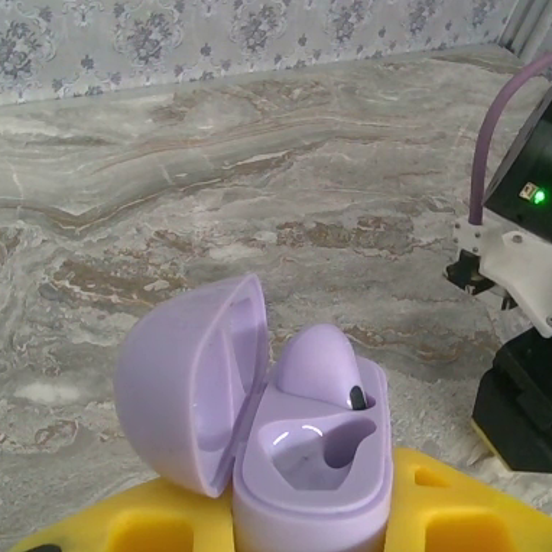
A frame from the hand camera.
The seated earbud at (317, 367) is roughly 12mm across.
The segment joining the lid at (192, 367) and the lavender charging case at (208, 415) has a length of 9mm.
